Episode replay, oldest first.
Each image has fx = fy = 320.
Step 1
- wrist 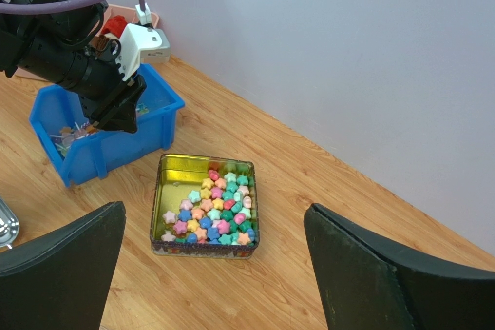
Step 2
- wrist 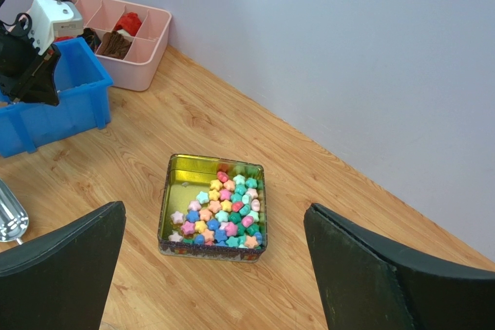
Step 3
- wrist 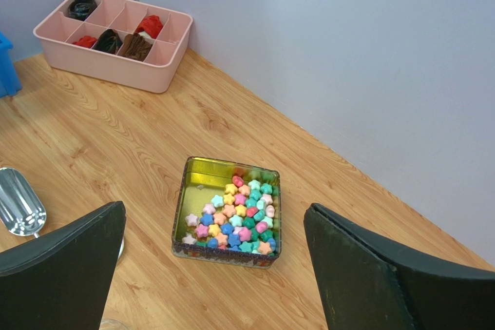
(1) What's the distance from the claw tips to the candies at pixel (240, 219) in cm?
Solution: approximately 40.7 cm
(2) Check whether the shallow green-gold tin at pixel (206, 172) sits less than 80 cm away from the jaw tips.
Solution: yes
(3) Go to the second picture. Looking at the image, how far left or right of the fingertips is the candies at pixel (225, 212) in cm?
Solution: 2.0 cm right
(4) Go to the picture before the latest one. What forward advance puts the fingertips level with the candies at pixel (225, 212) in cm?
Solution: approximately 22.2 cm
